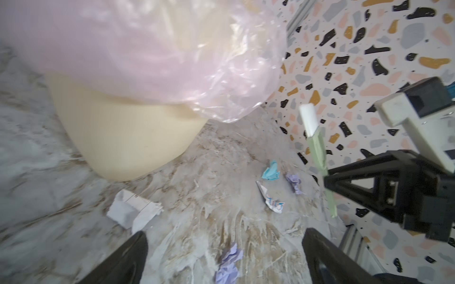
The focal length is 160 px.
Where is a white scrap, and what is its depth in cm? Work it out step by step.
Position in the image: (133, 210)
Edges: (115, 196), (150, 220)
Size in the image = sqrt((150 - 115)^2 + (220 - 196)^2) = 42 px
Physical size: about 6.1 cm
Distance from the camera = focal length * physical size / size in the image = 160 * 6.1 / 42 = 23.2 cm
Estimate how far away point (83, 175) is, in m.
0.24
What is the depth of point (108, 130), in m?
0.16
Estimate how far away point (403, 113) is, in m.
0.17
